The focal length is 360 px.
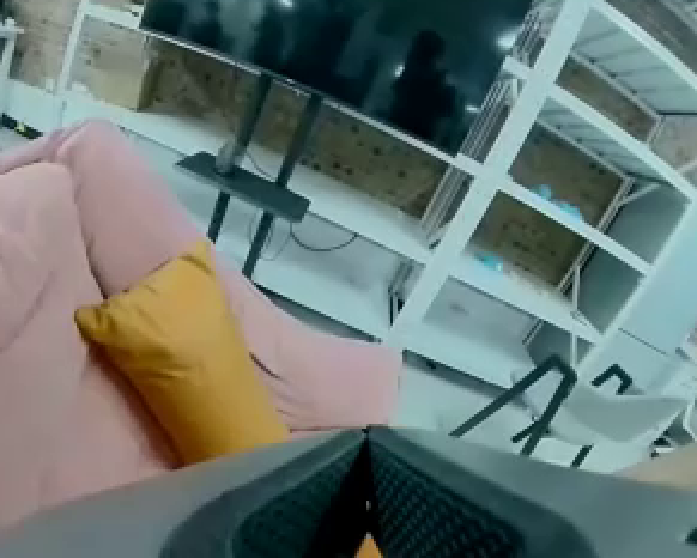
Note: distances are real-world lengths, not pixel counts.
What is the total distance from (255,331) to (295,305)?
1060 millimetres

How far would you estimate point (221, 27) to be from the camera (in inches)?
40.48

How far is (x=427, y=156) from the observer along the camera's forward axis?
1.975 metres

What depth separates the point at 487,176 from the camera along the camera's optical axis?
1.344 metres

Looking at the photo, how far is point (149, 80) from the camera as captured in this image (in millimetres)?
1522

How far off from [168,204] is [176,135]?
1262 millimetres

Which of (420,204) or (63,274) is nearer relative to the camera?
(63,274)

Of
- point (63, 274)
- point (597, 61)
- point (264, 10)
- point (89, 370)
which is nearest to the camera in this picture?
point (63, 274)

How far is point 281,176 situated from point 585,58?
5.875ft

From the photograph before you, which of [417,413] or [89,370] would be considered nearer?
[89,370]

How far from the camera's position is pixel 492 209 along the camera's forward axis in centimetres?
204.8

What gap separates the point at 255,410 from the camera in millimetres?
475

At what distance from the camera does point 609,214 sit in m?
1.897

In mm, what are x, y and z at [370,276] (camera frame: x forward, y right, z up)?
(2137, 127, 15)

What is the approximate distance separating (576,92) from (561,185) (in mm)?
563

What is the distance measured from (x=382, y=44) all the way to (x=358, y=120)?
0.905 meters

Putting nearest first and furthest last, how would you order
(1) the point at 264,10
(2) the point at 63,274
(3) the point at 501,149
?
(2) the point at 63,274 → (1) the point at 264,10 → (3) the point at 501,149

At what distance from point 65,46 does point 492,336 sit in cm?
345.5

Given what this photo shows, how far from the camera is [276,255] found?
1.871 meters

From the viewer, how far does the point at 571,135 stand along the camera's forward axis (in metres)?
1.725

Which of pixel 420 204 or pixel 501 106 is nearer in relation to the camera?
pixel 501 106

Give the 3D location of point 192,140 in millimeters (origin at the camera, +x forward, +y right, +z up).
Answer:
(1525, -721, 633)

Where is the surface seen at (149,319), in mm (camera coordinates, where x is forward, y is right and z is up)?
(369, -217, -46)
